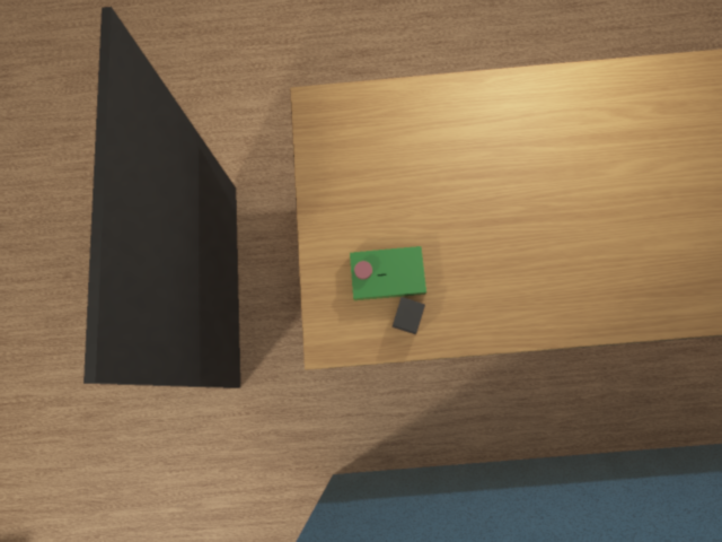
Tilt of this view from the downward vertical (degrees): 14 deg
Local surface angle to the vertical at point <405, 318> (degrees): 90 deg
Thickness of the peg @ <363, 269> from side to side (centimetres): 4.0 cm
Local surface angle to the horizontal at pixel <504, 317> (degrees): 0 deg
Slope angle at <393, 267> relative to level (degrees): 0 deg
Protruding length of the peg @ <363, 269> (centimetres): 1.4 cm
